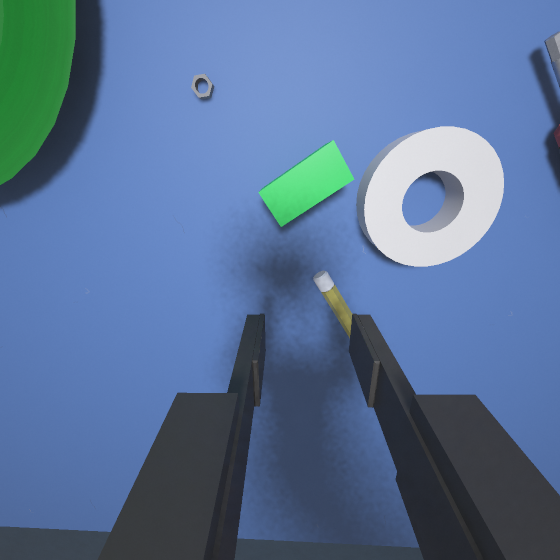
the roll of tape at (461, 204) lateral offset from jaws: Right: 3.3 in
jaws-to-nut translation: Left: 2.2 in, up: 4.3 in, forward: 2.5 in
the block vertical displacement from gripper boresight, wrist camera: Up: 2.4 in
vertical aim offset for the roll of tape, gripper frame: Up: 2.0 in
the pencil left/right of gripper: Right
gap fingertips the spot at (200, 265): 3.7 in
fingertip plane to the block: 1.5 in
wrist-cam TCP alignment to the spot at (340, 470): Right: 1.6 in, down: 7.4 in
